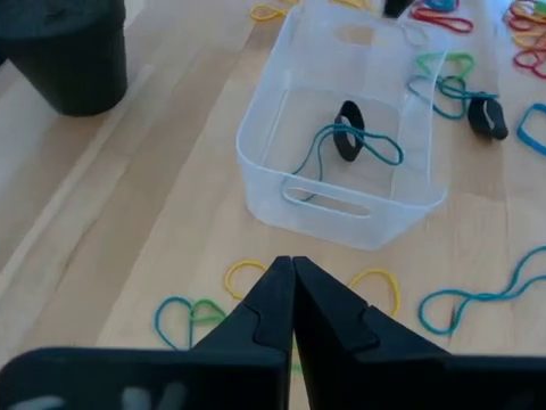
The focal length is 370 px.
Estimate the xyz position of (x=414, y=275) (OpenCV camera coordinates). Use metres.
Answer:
(0.110, 0.055, 0.296)

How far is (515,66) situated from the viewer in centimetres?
44.6

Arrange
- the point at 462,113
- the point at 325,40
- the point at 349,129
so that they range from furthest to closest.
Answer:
the point at 462,113 > the point at 325,40 > the point at 349,129

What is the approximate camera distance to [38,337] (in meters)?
0.244

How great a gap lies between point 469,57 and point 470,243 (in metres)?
0.250

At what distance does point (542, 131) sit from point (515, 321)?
214mm

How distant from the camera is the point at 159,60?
404 millimetres

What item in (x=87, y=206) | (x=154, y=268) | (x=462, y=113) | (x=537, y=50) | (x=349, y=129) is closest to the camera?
(x=154, y=268)

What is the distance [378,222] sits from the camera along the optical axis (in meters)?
0.261

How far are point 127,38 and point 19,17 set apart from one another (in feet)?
0.475

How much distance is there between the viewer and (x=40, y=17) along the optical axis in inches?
11.44

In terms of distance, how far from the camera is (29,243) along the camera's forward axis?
279 millimetres

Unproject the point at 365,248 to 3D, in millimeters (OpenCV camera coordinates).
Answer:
(74, 35, 303)

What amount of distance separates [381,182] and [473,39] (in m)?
0.266

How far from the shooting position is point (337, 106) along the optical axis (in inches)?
15.22

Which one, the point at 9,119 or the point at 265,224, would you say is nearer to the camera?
the point at 265,224

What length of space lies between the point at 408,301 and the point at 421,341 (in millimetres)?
241

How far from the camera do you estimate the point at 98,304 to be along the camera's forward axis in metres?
0.260

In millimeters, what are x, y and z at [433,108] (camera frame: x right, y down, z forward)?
(166, -100, 396)

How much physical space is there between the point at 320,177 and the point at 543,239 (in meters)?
0.192

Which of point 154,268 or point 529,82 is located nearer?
point 154,268

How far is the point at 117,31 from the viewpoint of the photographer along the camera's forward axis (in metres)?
0.311
